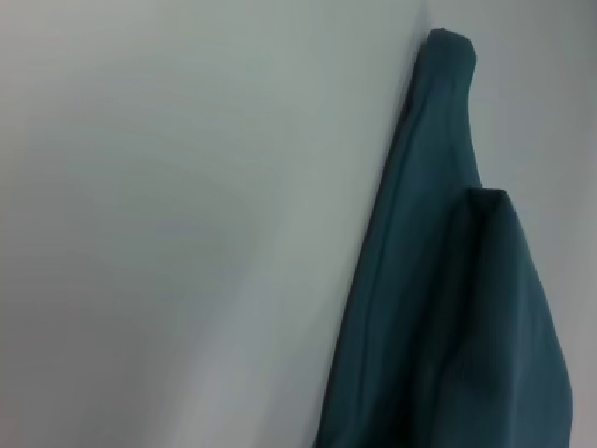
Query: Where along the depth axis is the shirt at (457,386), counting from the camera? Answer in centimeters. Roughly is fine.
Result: 25 cm
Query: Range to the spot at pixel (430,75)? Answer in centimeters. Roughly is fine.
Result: 30 cm
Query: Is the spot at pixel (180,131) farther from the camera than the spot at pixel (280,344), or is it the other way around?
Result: The spot at pixel (280,344)
